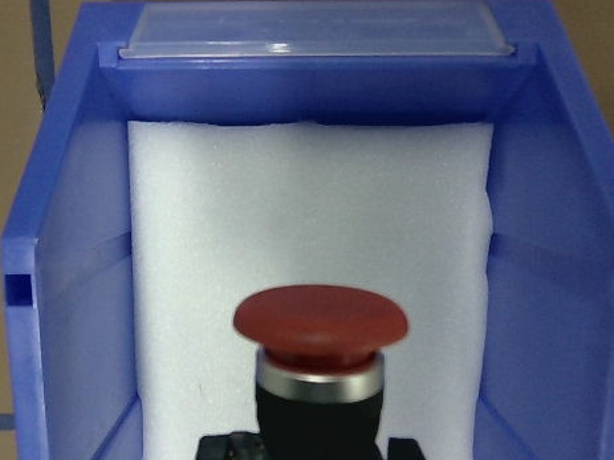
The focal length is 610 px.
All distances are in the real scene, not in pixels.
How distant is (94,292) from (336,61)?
0.135 metres

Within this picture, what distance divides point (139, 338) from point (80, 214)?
9.5cm

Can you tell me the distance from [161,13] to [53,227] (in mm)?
111

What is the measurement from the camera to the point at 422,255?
0.298m

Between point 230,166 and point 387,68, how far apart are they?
0.085m

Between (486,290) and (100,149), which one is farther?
(486,290)

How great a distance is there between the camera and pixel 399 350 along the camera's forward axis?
30.4 centimetres

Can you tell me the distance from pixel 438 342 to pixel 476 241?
5.2cm

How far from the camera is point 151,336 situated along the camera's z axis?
0.979ft

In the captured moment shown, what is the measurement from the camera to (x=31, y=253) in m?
0.186

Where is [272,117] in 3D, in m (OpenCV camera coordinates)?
(-0.016, -0.052, 0.287)

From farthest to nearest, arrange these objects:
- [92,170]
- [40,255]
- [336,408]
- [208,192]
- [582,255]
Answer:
[208,192], [92,170], [582,255], [40,255], [336,408]

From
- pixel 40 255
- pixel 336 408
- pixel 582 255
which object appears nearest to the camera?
pixel 336 408

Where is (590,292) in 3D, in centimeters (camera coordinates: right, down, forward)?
(9.5, 2.1, 21.1)

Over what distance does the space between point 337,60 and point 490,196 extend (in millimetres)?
102

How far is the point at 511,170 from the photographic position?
0.901ft

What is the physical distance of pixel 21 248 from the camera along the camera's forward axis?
7.28 inches

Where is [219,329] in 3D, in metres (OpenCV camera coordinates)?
(-0.043, 0.049, 0.299)

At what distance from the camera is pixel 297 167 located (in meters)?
0.291

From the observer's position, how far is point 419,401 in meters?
0.307

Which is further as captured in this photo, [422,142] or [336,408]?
[422,142]

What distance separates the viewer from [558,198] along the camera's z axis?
23.3cm
